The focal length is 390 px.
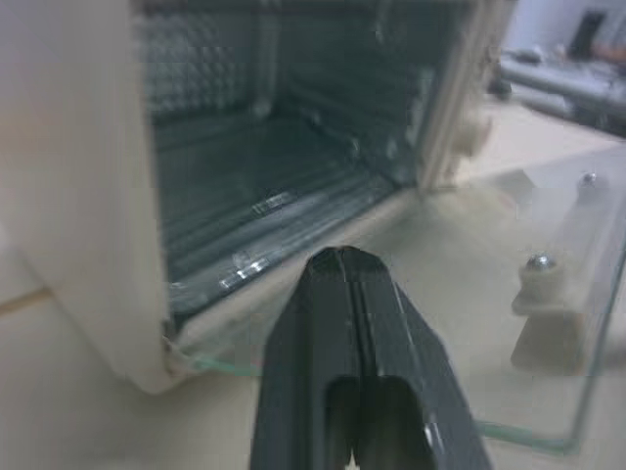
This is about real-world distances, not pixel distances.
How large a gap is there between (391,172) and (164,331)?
0.254m

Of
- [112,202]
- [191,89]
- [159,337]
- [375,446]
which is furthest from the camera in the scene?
[191,89]

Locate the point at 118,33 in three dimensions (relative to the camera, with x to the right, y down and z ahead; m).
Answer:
(-0.049, -0.052, 0.097)

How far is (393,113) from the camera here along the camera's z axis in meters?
0.338

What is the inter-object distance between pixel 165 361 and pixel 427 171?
25.5 centimetres

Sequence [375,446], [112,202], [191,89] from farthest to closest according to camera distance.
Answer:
[191,89]
[112,202]
[375,446]

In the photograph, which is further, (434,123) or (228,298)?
(434,123)

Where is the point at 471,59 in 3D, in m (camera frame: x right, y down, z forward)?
(0.115, -0.128, 0.276)

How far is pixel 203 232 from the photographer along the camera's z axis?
0.823 feet

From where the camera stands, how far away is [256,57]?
1.314 feet

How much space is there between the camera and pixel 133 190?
117mm

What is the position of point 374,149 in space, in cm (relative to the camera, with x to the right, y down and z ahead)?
(5.8, -8.3, 36.6)

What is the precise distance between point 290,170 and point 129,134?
0.238 meters

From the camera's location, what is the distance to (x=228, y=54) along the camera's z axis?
38.2cm

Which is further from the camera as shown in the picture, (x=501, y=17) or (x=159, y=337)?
(x=501, y=17)

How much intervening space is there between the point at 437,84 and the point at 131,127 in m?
0.257

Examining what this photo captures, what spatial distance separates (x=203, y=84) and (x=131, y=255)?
0.305 m

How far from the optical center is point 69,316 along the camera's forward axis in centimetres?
24.2

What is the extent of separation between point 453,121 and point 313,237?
15.2cm

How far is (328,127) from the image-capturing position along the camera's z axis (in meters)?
0.398

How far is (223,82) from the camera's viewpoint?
1.302 feet

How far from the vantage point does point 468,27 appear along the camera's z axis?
264 mm
